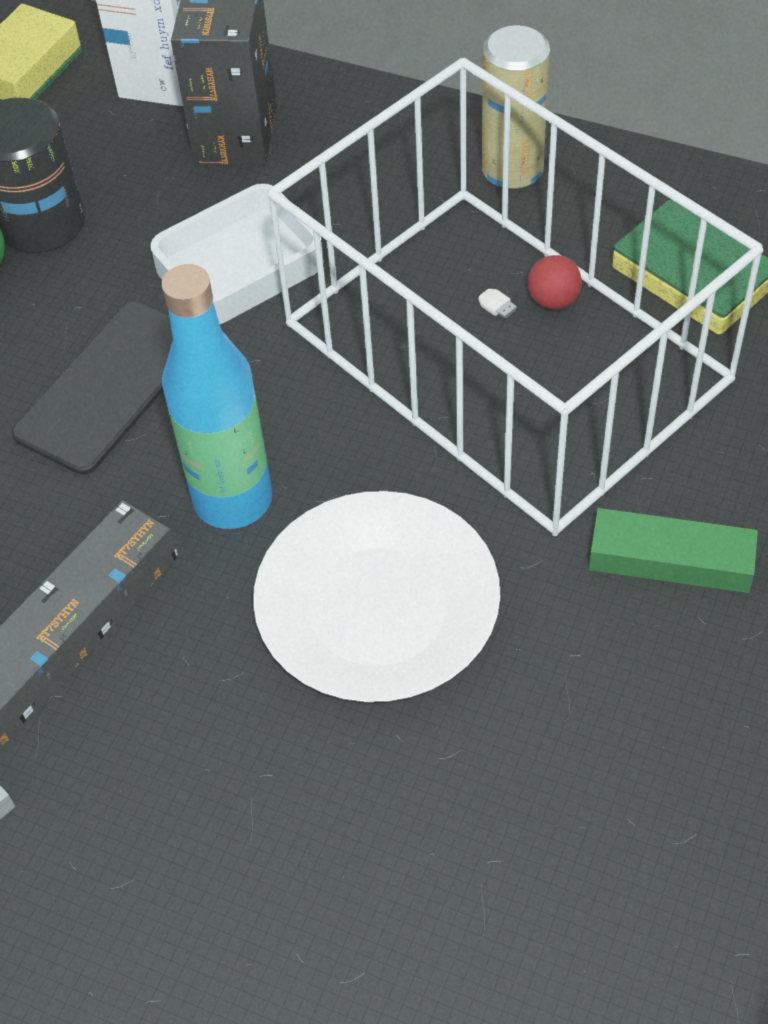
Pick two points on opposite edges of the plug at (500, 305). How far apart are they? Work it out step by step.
Actual span: about 2.8 cm
Edge pixels: (483, 294), (511, 313)
Span in the image = sqrt((511 - 483)^2 + (313 - 294)^2) = 34 px
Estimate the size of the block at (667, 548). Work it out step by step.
Actual span: about 11.2 cm
Edge pixels: (593, 538), (754, 561)
Span in the image = sqrt((754 - 593)^2 + (561 - 538)^2) = 163 px
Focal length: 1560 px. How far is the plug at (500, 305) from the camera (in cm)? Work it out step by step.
Depth = focal length * actual span / span in the image = 1560 * 2.8 / 34 = 128.5 cm
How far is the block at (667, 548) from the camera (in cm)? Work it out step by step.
Depth = focal length * actual span / span in the image = 1560 * 11.2 / 163 = 107.2 cm
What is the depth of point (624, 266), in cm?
126.1
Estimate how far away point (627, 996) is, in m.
0.937
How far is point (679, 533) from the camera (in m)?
1.096
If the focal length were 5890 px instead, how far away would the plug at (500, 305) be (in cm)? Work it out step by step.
Depth = focal length * actual span / span in the image = 5890 * 2.8 / 34 = 485.1 cm
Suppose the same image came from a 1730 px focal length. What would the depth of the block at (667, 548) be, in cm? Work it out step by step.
Depth = focal length * actual span / span in the image = 1730 * 11.2 / 163 = 118.9 cm
